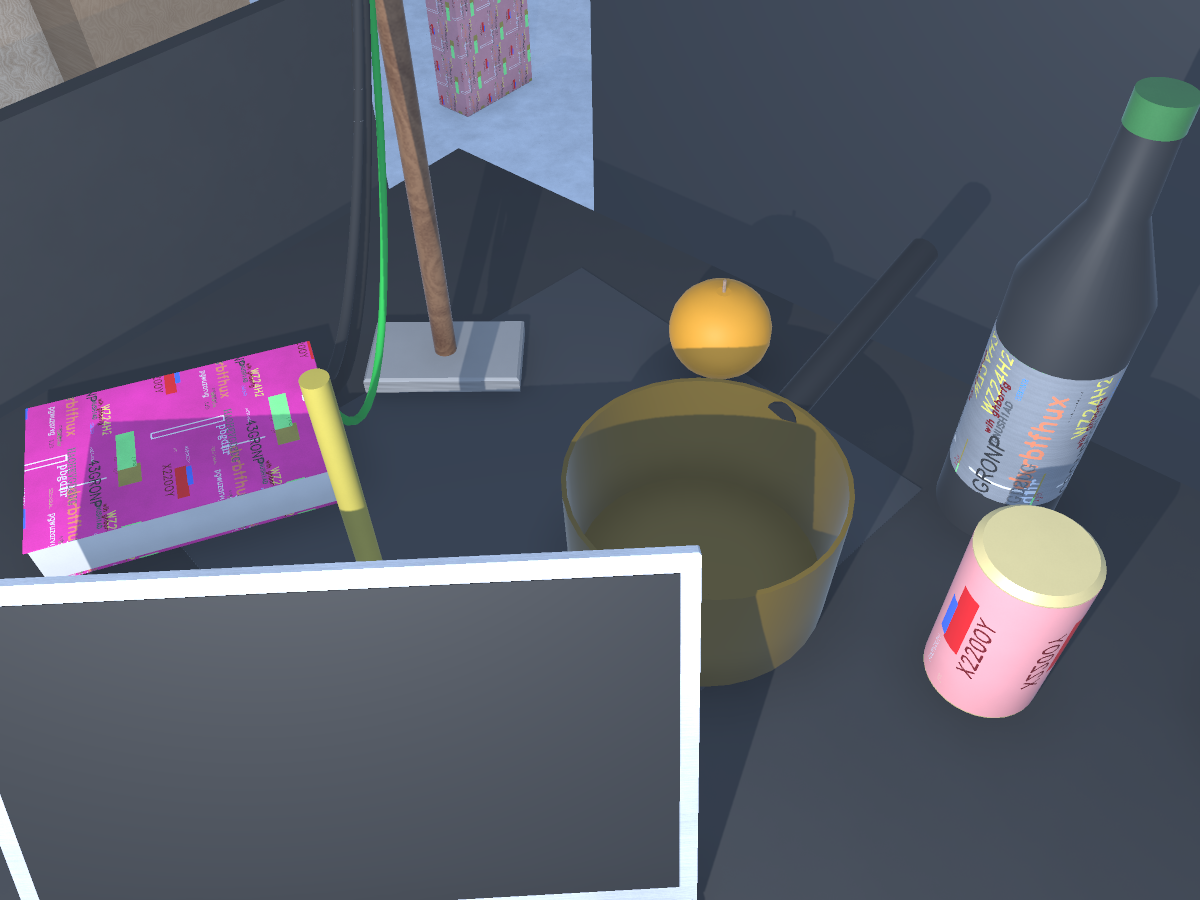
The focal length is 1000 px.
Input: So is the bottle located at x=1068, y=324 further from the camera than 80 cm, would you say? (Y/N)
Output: N
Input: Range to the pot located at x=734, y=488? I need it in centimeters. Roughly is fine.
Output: 70 cm
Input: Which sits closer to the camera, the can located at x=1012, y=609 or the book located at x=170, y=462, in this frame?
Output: The can
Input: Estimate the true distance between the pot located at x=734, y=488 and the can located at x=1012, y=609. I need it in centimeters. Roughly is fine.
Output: 23 cm
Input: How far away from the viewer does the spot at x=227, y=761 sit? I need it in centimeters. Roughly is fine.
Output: 45 cm
